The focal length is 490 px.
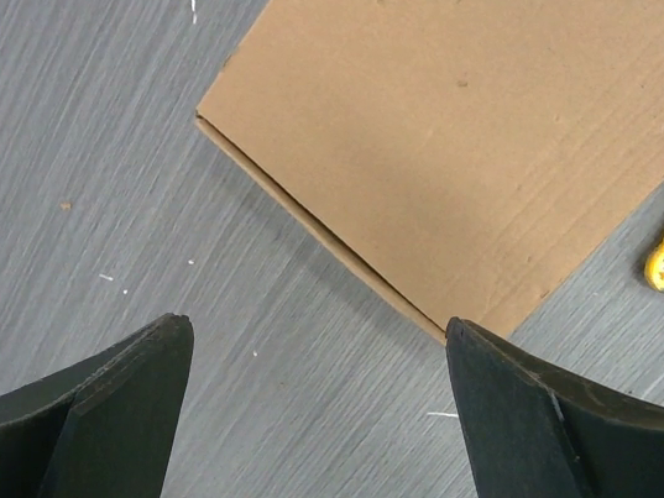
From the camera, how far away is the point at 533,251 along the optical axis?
20.4cm

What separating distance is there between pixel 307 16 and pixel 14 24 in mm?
240

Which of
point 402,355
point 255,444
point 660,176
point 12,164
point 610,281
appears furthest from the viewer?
point 12,164

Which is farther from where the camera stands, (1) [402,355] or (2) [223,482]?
(2) [223,482]

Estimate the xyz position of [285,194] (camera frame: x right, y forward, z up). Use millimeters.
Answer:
(-22, 233, 26)

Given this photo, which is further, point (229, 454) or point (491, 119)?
point (229, 454)

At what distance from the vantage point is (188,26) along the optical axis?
11.94 inches

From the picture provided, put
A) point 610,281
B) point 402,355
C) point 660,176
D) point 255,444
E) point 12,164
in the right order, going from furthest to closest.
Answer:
point 12,164
point 255,444
point 402,355
point 610,281
point 660,176

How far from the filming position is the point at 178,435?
0.33 meters

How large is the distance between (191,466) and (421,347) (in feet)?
0.60

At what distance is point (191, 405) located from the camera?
32.5 centimetres

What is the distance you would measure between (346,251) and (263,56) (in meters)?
0.10

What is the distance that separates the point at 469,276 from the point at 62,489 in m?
0.17

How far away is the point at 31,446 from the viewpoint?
0.219 feet

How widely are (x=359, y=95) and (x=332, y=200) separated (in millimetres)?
48

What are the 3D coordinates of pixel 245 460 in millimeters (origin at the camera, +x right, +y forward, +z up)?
(-58, 319, -142)

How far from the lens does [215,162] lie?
0.31m

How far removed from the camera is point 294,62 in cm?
22.6

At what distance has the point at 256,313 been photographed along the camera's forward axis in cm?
30.8

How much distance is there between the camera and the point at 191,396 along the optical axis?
1.066 feet

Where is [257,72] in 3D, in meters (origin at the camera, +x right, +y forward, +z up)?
(-0.035, 0.231, 0.083)

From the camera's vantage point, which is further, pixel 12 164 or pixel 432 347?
pixel 12 164

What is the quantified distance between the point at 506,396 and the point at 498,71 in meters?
0.15
